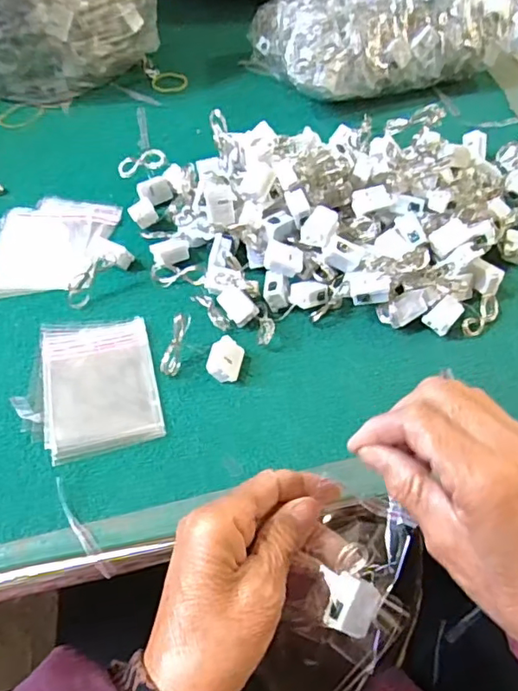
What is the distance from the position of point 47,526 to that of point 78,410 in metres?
0.077

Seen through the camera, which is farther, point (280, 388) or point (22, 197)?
point (22, 197)

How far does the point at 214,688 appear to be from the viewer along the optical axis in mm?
220

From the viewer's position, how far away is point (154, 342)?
1.287 ft

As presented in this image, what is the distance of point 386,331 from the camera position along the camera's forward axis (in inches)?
15.85

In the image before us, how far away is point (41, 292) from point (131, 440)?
6.17 inches

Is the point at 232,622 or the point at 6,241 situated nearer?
the point at 232,622

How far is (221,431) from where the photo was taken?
350 mm

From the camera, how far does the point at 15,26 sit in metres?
0.531

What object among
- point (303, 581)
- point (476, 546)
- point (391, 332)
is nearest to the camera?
point (476, 546)

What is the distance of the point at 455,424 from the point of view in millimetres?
243

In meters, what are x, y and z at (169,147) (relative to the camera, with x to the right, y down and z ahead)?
(-0.086, -0.190, 0.548)

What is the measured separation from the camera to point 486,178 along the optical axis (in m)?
0.468

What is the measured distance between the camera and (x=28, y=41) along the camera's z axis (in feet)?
1.774

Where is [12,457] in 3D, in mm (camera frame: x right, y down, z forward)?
(-151, 69, 337)

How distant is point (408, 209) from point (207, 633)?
32.9 cm

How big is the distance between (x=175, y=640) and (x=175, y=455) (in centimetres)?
12.5

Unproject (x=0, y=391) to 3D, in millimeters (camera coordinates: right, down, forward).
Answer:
(-170, 31, 366)

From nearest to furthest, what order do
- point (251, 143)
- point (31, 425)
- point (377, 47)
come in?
point (31, 425) < point (251, 143) < point (377, 47)

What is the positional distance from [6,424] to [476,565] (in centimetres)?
28.4

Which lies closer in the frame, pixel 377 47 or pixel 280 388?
pixel 280 388

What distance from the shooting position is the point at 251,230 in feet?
1.348

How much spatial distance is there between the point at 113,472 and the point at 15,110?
426 mm
